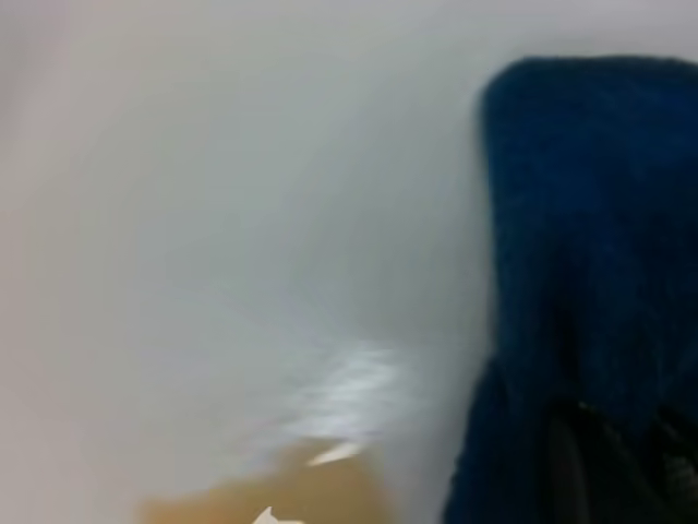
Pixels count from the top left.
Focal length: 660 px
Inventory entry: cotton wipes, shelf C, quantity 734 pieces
[request] What's the camera's distance to the spot at <412, 103>? (in cm) Format: JSON
[reply] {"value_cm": 14.0}
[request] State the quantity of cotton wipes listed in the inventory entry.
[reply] The entry lists 734 pieces of cotton wipes.
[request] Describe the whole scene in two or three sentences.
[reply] A blurry close-up shows a pale, slightly shiny surface with a bright reflection toward the bottom. A dark blue, fabric-like item fills the right side, with something black at its lower end. A tan patch with small white areas is at the bottom edge.
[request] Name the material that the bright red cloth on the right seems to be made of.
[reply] The cloth is blue, not red; it looks like soft, fuzzy fabric.
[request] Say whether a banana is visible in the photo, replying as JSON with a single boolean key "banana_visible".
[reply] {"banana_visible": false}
